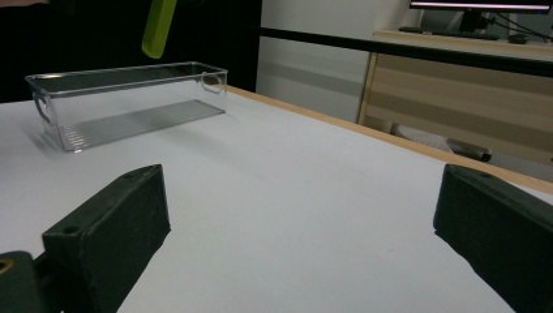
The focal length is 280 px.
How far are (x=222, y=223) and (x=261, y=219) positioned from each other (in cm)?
3.5

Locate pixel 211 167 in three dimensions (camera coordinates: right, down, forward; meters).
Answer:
(-0.074, 0.012, 0.333)

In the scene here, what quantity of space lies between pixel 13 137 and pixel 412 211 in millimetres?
490

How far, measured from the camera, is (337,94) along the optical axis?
1.609 m

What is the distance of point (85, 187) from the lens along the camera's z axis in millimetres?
280

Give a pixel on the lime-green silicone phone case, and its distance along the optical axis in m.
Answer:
(157, 26), 0.368 m

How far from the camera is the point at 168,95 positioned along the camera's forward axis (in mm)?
411

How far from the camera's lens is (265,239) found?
0.235 meters

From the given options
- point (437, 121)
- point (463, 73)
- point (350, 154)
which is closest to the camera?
point (350, 154)

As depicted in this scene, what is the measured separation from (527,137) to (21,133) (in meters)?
1.594

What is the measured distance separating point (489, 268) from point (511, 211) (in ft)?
0.057

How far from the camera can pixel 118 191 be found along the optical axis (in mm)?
74

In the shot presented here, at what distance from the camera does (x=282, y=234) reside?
24.1 cm

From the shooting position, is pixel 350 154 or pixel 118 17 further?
pixel 118 17

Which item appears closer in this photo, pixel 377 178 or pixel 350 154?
pixel 377 178

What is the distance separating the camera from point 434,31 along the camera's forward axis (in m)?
1.387

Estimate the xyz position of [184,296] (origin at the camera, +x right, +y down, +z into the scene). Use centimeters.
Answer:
(-5.9, 9.0, 18.2)

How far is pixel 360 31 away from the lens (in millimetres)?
1412
